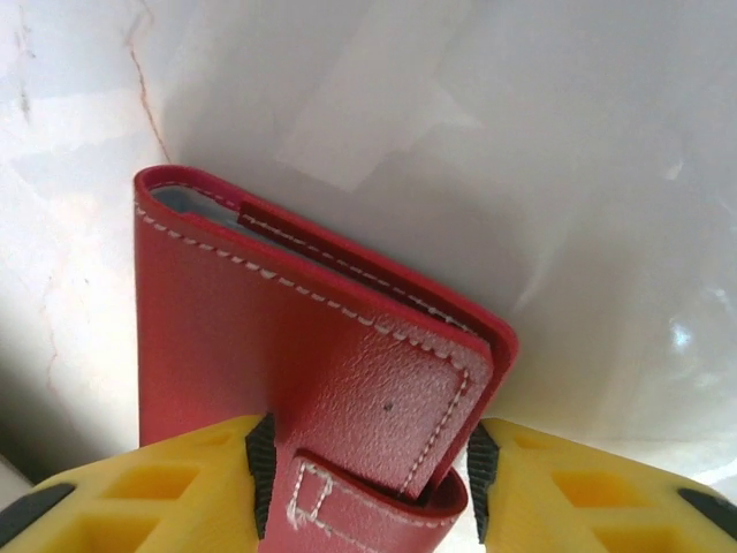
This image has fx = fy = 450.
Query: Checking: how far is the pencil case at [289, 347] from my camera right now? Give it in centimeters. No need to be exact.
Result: It's about 8 centimeters away.
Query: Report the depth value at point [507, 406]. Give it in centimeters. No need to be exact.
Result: I'd say 9 centimeters.
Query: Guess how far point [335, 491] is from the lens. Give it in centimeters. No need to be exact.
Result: Depth: 9 centimeters.
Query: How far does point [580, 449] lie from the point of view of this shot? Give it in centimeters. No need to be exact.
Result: Looks like 7 centimeters.
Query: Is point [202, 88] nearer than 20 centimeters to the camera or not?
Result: Yes.
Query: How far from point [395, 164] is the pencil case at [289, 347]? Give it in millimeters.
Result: Roughly 37 millimeters.
